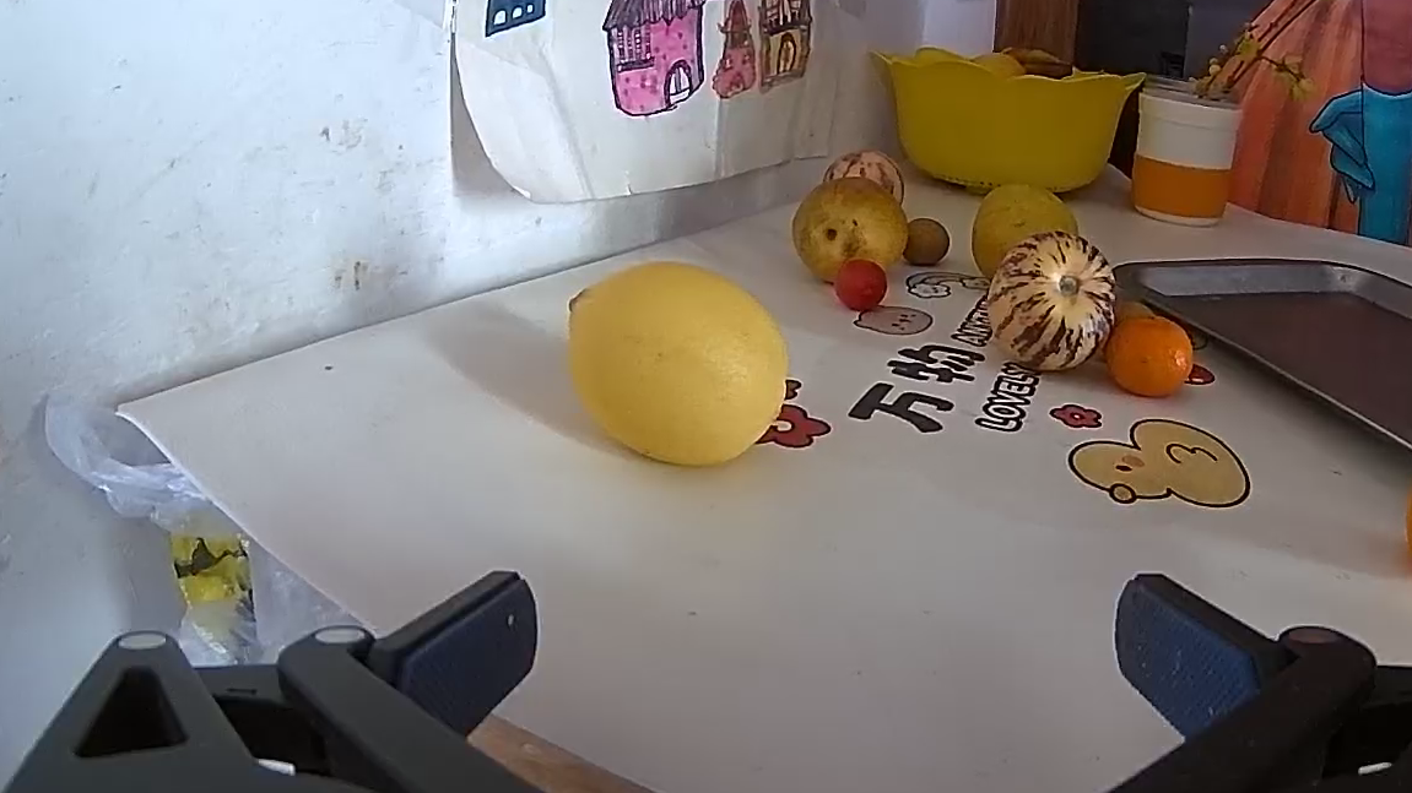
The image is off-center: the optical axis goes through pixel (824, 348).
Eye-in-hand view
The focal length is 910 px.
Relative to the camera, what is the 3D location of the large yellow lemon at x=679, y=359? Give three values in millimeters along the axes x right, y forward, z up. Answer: [-38, 231, 1]
